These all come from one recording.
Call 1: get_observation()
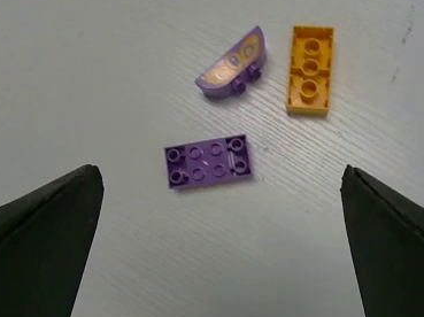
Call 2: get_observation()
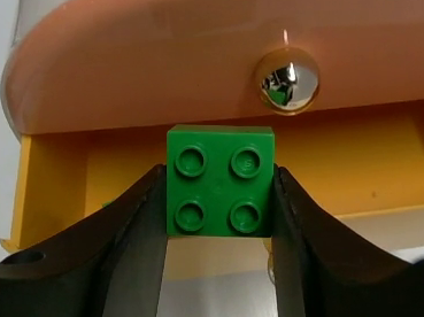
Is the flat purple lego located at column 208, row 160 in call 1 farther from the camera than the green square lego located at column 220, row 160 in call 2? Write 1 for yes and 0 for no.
1
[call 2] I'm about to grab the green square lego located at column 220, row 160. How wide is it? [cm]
3
